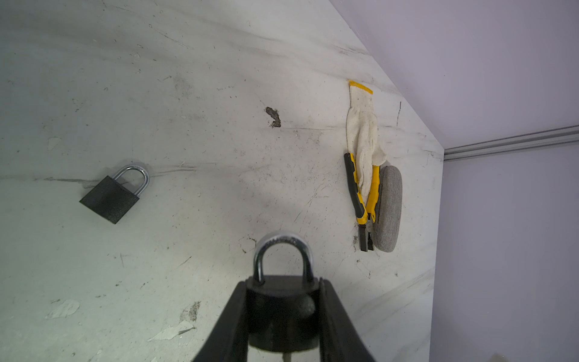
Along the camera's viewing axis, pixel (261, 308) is 0.082 m out.
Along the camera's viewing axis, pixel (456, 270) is 0.563 m out.
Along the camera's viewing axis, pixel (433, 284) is 0.542 m out.
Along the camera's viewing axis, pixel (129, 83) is 0.205 m out.
